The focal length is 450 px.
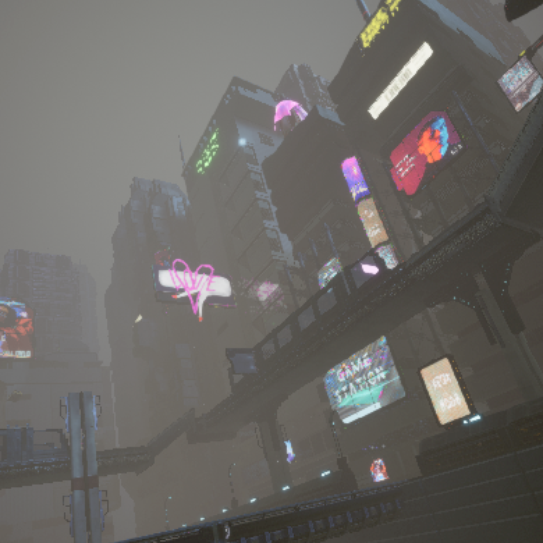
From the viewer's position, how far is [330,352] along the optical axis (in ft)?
119

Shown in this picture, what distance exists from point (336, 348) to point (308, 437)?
25.4 meters

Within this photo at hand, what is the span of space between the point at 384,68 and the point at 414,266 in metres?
28.3

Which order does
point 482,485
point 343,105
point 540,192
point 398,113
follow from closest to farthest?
1. point 482,485
2. point 540,192
3. point 398,113
4. point 343,105

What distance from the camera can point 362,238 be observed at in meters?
51.3

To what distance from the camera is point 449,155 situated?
123 ft

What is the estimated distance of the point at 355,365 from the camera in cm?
4426

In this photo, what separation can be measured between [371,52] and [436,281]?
31.2 m

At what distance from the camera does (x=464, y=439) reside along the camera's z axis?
23.5 metres

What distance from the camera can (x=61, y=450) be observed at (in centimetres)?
3899

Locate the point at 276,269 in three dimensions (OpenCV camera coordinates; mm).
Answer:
(801, 58, 67647)

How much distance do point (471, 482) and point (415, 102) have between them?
35141 mm

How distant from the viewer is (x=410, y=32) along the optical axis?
45.7 metres

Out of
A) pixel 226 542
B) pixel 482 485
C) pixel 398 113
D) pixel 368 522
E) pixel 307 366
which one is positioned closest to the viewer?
pixel 226 542

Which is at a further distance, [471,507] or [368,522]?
[368,522]

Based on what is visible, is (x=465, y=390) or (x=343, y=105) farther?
(x=343, y=105)

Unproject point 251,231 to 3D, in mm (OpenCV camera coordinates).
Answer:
(-3254, -6074, 74996)

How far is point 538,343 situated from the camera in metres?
32.1

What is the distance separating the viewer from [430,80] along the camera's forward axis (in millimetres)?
43673

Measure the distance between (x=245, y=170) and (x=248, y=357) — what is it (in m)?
44.3

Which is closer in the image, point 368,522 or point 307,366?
point 368,522

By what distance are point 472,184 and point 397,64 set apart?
15387 mm

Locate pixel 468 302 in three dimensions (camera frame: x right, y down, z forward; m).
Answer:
(12.53, 2.13, 28.27)
